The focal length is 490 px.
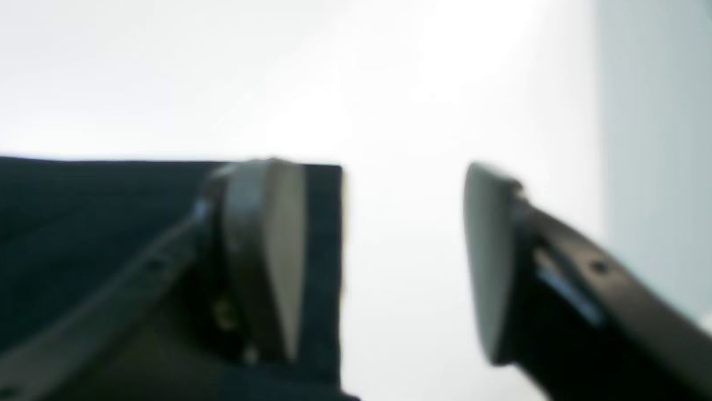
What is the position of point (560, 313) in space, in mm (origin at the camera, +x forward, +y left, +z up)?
(78, -34, -19)

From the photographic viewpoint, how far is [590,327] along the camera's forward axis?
0.070 metres

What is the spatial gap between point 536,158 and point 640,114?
63 mm

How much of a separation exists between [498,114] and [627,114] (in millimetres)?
66

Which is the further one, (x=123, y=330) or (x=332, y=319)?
(x=332, y=319)

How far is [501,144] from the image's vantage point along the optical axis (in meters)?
0.235

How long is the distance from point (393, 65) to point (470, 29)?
0.162 feet

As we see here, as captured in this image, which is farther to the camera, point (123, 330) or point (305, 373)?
point (305, 373)

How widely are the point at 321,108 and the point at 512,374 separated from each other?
151 mm

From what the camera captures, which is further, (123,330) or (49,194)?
(49,194)

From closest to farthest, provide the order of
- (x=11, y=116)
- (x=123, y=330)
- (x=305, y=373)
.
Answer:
1. (x=123, y=330)
2. (x=305, y=373)
3. (x=11, y=116)

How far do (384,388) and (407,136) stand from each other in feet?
0.385

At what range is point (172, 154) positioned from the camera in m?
0.236

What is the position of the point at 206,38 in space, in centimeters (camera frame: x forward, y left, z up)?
(26.7, 7.8, 8.5)

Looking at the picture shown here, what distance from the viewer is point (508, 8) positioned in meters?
0.274

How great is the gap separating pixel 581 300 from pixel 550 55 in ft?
0.720

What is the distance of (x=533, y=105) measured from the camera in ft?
0.803

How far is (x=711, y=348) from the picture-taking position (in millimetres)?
58

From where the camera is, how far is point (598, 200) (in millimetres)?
221

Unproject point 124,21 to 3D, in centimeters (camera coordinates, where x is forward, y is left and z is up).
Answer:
(27.2, 12.3, 9.5)

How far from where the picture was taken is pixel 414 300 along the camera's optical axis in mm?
203

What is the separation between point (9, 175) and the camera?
0.752ft

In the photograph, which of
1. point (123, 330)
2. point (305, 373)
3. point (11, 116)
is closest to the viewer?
point (123, 330)
